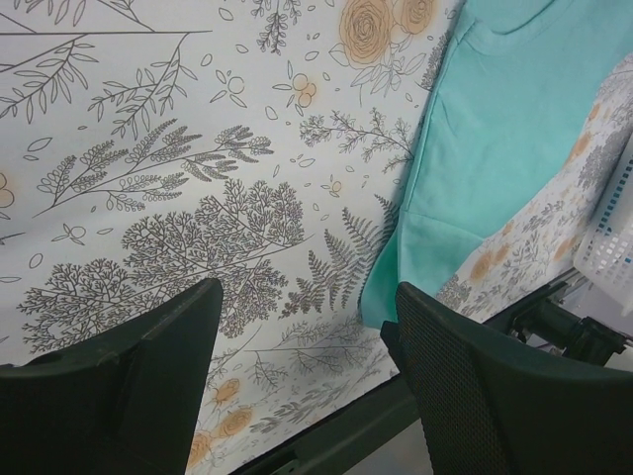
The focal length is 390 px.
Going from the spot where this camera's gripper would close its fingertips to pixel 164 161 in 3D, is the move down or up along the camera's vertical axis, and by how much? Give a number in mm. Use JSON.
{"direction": "up", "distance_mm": 54}

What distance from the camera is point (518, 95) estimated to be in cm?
30.1

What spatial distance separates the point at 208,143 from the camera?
7.34 inches

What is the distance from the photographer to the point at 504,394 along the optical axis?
0.214 feet

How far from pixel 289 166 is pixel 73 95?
0.358 ft

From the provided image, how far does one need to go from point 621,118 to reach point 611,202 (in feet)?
0.46

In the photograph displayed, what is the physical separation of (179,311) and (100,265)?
9.5 centimetres

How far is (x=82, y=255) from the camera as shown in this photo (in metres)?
0.17

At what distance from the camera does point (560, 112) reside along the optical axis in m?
0.32

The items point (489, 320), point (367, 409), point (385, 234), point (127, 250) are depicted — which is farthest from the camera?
point (489, 320)

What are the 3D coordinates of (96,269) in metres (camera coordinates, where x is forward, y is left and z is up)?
(0.180, 0.099, -0.013)

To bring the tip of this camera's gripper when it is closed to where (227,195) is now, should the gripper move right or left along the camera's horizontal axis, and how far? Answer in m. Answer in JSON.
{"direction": "left", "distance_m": 0.041}

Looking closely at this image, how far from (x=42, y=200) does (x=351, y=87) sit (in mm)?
165

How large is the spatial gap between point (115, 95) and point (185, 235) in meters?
0.07

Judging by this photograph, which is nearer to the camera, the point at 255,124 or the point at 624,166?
the point at 255,124

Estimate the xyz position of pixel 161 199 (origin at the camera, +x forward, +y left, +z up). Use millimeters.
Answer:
(184, 70, 20)

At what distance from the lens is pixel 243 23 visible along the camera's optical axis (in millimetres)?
171

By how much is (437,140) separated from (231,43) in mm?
161

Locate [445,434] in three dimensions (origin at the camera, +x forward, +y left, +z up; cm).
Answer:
(9.4, -3.3, -4.7)

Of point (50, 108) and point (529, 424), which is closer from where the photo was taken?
point (529, 424)

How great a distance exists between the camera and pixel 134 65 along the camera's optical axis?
15.3cm

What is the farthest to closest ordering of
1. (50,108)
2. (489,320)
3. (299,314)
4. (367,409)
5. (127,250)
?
(489,320), (367,409), (299,314), (127,250), (50,108)

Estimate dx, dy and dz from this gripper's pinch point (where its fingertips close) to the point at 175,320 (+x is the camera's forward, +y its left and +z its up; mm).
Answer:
(-47, 34, -3)

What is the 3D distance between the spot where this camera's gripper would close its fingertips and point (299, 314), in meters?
0.14

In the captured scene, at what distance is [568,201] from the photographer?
530 millimetres

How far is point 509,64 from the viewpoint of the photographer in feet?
0.95
